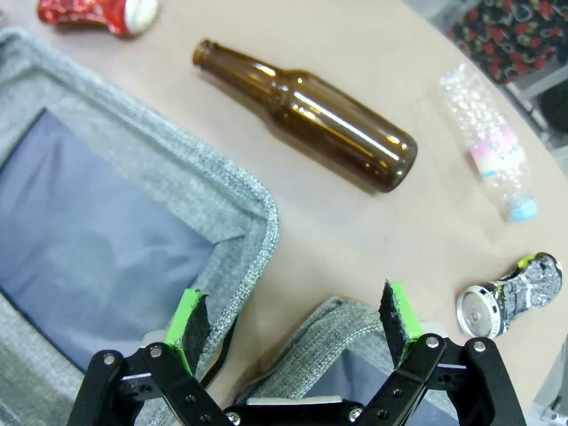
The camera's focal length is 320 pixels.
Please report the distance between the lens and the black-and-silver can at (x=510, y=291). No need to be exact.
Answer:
Around 249 mm
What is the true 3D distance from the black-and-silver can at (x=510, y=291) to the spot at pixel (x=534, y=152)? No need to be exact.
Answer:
Around 206 mm
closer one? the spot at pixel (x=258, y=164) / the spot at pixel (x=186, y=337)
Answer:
The spot at pixel (x=186, y=337)
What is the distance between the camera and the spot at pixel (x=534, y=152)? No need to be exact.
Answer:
Around 325 mm
